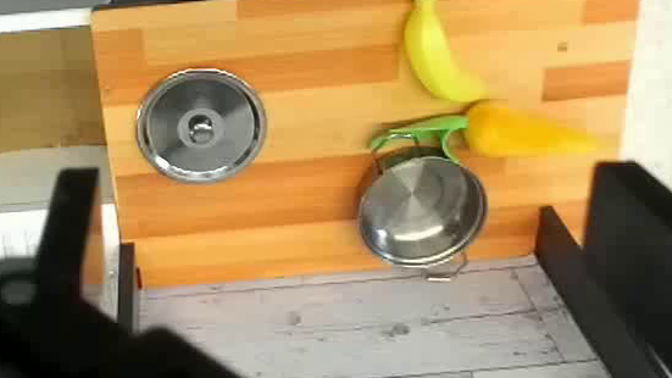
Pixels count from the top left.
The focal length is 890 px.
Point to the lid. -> column 199, row 128
